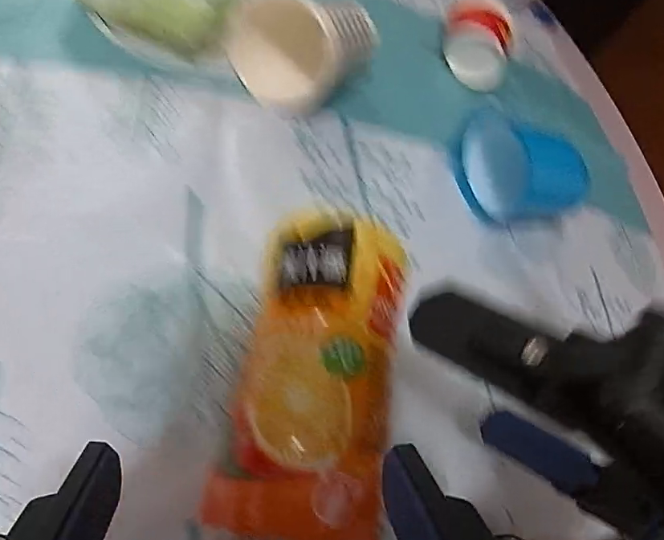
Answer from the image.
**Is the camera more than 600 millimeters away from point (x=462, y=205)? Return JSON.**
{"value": false}

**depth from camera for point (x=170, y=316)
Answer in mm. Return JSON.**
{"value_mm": 262}

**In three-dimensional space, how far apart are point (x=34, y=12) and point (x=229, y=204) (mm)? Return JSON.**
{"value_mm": 263}

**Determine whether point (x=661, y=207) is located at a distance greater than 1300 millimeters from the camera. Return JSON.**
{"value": false}

